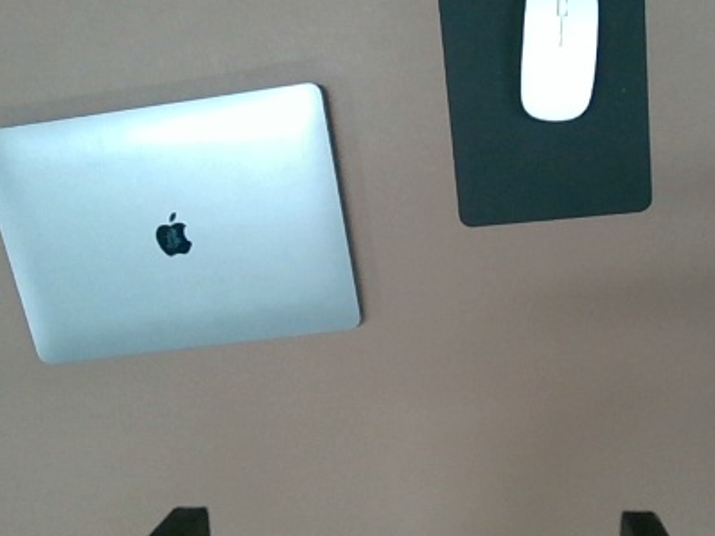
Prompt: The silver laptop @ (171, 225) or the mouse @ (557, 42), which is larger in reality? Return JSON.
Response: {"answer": "silver laptop"}

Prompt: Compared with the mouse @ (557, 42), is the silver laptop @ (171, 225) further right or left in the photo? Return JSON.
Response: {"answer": "left"}

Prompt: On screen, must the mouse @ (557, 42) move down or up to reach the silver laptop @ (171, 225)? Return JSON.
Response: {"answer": "down"}

